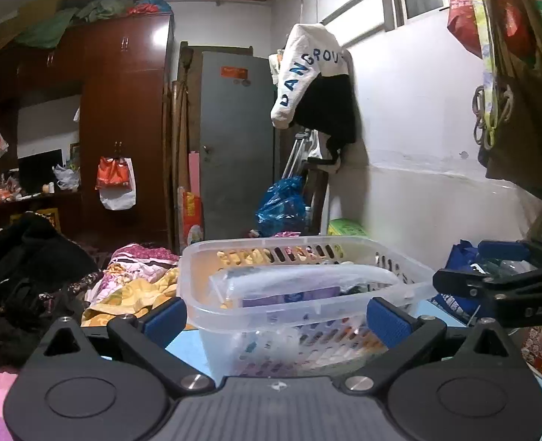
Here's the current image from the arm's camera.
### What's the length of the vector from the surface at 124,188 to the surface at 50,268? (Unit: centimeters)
About 132.2 centimeters, straight-line.

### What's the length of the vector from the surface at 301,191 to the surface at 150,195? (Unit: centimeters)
About 126.8 centimeters, straight-line.

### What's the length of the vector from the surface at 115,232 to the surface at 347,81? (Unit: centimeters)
About 212.4 centimeters, straight-line.

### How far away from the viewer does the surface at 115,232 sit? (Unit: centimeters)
Maybe 215.5 centimeters.

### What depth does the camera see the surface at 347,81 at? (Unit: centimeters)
132.7 centimeters, roughly.

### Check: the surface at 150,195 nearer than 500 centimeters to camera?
Yes

